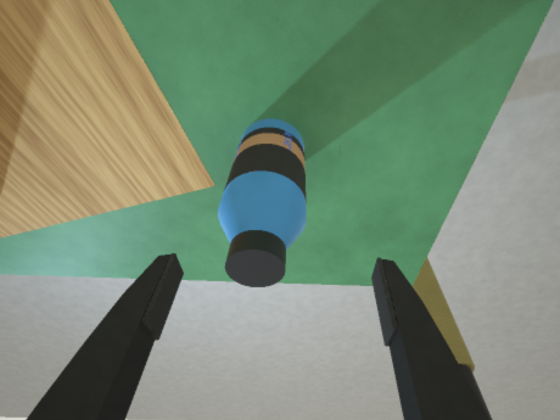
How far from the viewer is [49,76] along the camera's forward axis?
212 millimetres

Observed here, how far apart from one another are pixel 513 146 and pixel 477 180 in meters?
0.194

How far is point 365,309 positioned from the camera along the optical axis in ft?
6.693

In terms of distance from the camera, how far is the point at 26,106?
228mm

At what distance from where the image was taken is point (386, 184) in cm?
25.6

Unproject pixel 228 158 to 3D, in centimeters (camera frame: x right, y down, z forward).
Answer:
(-4.2, -4.4, 24.8)

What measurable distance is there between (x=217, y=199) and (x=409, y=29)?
201mm

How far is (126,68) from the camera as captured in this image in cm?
20.5

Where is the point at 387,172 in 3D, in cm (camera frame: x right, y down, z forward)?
(9.4, -3.4, 24.7)

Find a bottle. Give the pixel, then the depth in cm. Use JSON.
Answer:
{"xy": [264, 202], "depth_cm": 15.5}

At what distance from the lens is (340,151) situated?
0.237m

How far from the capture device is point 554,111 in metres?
1.066

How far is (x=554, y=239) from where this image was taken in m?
1.510
